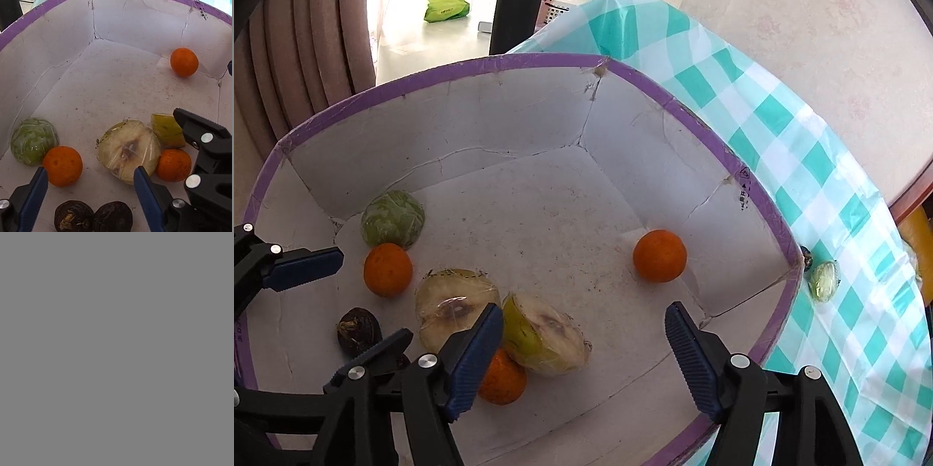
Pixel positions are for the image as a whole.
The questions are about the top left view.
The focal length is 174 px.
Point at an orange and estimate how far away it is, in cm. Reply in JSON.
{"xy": [62, 165], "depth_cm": 16.0}
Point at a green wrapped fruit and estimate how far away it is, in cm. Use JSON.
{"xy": [33, 140], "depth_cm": 17.6}
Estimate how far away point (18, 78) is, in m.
0.185
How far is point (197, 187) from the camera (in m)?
0.064
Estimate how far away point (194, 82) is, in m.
0.231
